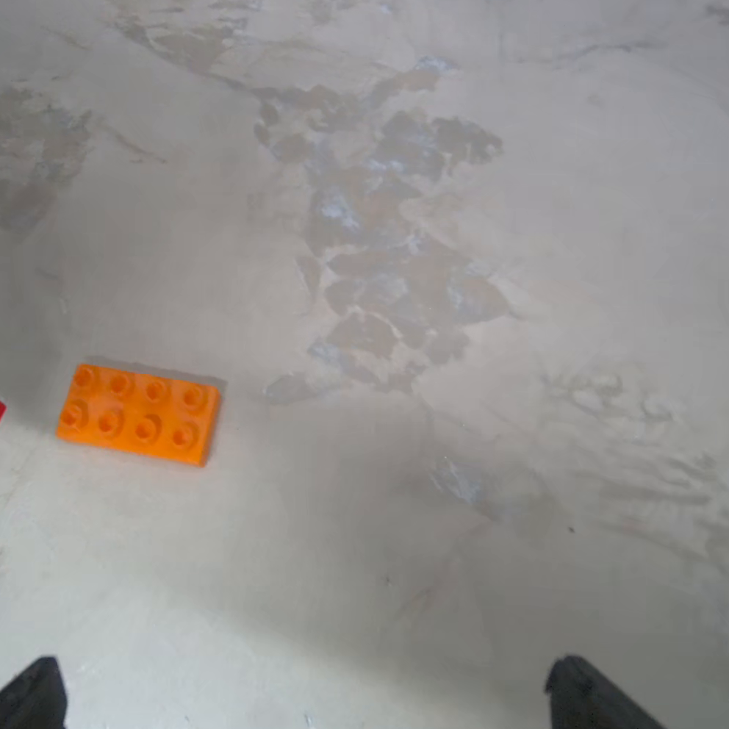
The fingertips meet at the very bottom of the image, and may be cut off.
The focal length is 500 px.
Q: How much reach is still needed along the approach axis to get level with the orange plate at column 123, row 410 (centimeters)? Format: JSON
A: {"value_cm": 12.5}
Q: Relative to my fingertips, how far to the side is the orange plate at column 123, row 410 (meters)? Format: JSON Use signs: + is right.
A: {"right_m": -0.080}
